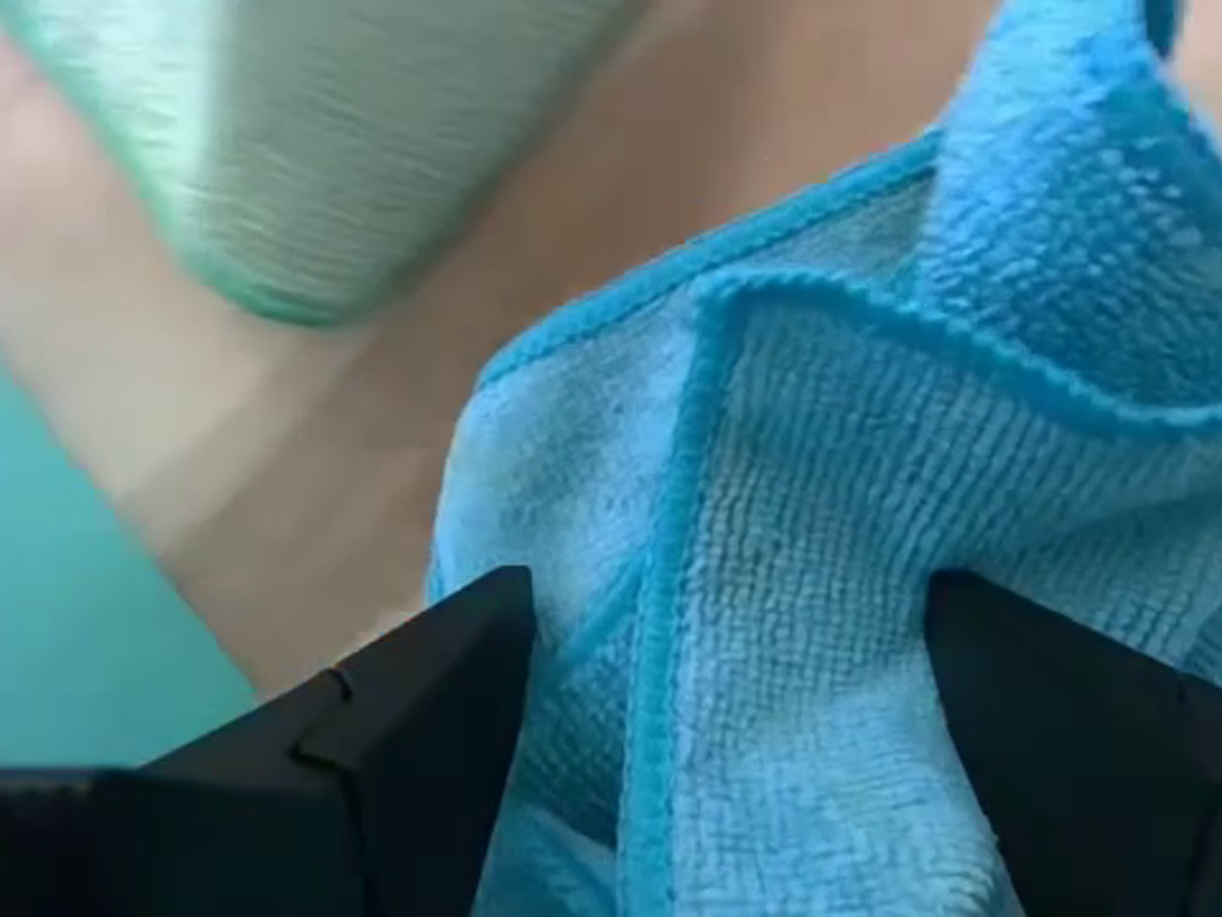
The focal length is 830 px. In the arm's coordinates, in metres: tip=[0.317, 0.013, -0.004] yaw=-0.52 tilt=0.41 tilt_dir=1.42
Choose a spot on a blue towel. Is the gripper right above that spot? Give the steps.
Blue towel: pixel (1011, 365)
Going straight down, the gripper lands at: (746, 609)
Error right in the image: about 0.027 m
Error up in the image: about 0.027 m
Image right, in the arm's axes = (cos(yaw), sin(yaw)) = (cos(-0.52), sin(-0.52)) = (0.868, -0.497)
Image up, in the arm's axes = (-sin(yaw), cos(yaw)) = (0.497, 0.868)
Move = error right * image right + error up * image up = 0.027 * (0.868, -0.497) + 0.027 * (0.497, 0.868) = (0.037, 0.010) m
Goal = tip + move = (0.317, 0.013) + (0.037, 0.010) = (0.354, 0.023) m
Distance to move = sqrt(0.037^2 + 0.010^2) = 0.038 m
Lined up (within 0.02 m)? 0.038 >= 0.02, so no
